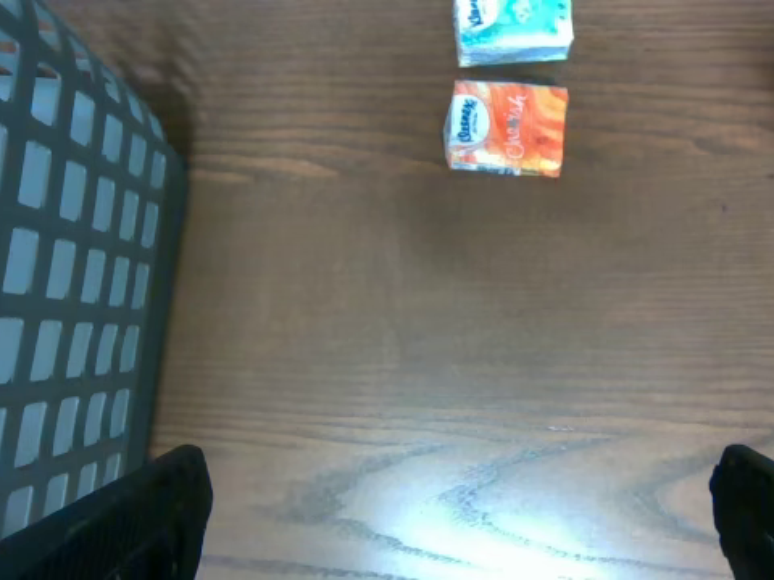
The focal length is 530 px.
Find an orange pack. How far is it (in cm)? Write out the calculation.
Location: (507, 115)
Endpoints: (447, 124), (563, 133)
Apparent span = √((563 - 447)² + (133 - 124)²) = 116 px
Physical span ≈ 7.2 cm
Distance = focal length · physical span / apparent span = 530 · 7.2 / 116 = 32.9 cm
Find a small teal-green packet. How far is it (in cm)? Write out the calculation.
Location: (510, 31)
Endpoints: (457, 33), (573, 33)
Apparent span = 573 - 457 = 116 px
Physical span ≈ 7.4 cm
Distance = focal length · physical span / apparent span = 530 · 7.4 / 116 = 33.8 cm
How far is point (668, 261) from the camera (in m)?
0.34
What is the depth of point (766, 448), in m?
0.32
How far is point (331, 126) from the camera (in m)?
0.36
